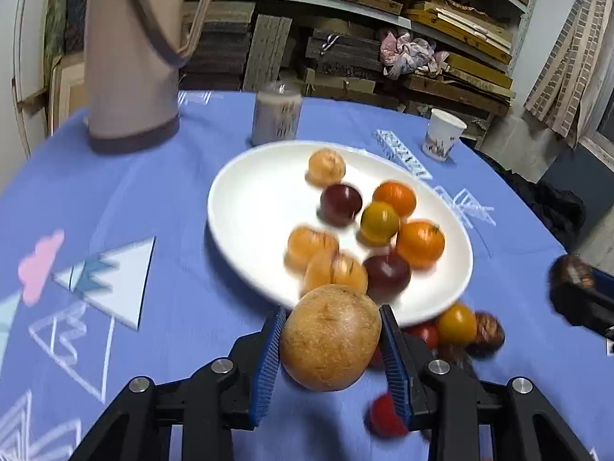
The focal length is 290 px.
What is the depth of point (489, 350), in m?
0.204
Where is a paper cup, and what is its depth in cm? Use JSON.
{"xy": [445, 129], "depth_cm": 46.2}
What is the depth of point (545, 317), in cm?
26.2
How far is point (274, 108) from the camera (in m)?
0.335
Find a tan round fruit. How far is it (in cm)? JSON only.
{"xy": [331, 331], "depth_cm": 9.4}
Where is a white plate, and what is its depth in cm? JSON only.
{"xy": [261, 197], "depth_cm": 28.4}
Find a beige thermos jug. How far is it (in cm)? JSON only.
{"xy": [135, 54], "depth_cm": 23.3}
